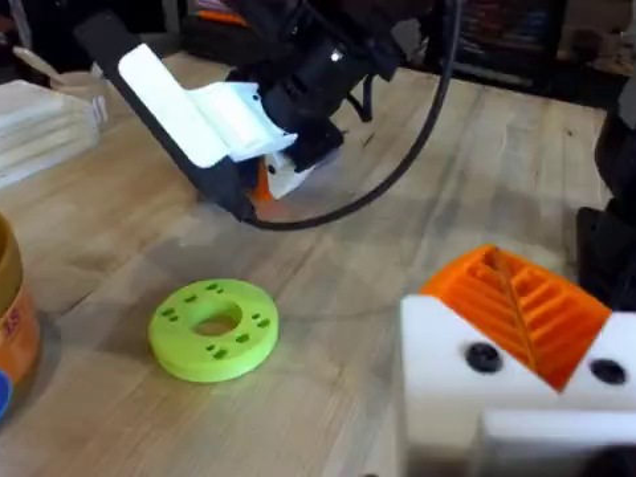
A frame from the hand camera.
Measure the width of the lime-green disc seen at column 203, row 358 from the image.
8.7 centimetres.
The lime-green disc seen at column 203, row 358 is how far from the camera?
31.9 centimetres.
